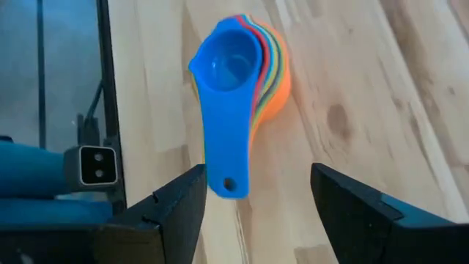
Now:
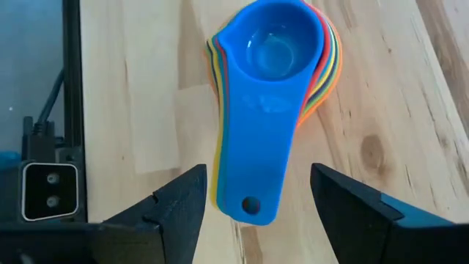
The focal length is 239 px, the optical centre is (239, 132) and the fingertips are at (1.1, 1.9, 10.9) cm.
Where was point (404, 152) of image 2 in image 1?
[364, 116]
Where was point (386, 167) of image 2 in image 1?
[349, 130]
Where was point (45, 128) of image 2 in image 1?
[91, 122]
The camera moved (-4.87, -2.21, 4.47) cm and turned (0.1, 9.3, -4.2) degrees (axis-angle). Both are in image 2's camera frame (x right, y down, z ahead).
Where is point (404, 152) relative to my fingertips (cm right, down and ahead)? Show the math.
Match in image 1: (364, 116)
Lens distortion: small
Without the rotation = (364, 116) rotated by (-0.1, -9.3, 4.2) degrees = (319, 125)
Disparity in x = 319 - 404 = -85 px
Pixels from centre = 319 - 239 = 80 px
Depth = (focal length * move right - pixels from centre * move ahead) / disparity = (239 * (-4.87) - 80 * 4.47) / (-85) = (-1163.93 - 357.6) / (-85) = -1521.53 / (-85) = 17.9 cm
Right of the camera = (x - centre x) * depth / focal length = (404 - 239) * 17.9 / 239 = 12.4 cm
Down from the camera = (y - centre y) * depth / focal length = (152 - 132) * 17.9 / 239 = 1.5 cm
From the fingertips = (right, down, depth) - fingertips = (12.4, 1.5, 17.9) - (1.1, 1.9, 10.9) = (11.3, -0.4, 7.0) cm
Would the fingertips close on that exact spot? no
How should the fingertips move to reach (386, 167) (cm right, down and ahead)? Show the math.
Match in image 1: (349, 130)
Lens distortion: small
Without the rotation = (349, 130) rotated by (-0.1, -9.3, 4.2) degrees = (305, 137)
Disparity in x = 305 - 386 = -81 px
Pixels from centre = 305 - 239 = 66 px
Depth = (focal length * move right - pixels from centre * move ahead) / disparity = (239 * (-4.87) - 66 * 4.47) / (-81) = (-1163.93 - 295.02) / (-81) = -1458.95 / (-81) = 18.0 cm
Right of the camera = (x - centre x) * depth / focal length = (386 - 239) * 18.0 / 239 = 11.1 cm
Down from the camera = (y - centre y) * depth / focal length = (167 - 132) * 18.0 / 239 = 2.6 cm
From the fingertips = (right, down, depth) - fingertips = (11.1, 2.6, 18.0) - (1.1, 1.9, 10.9) = (10.0, 0.7, 7.1) cm
Would the fingertips close on that exact spot? no
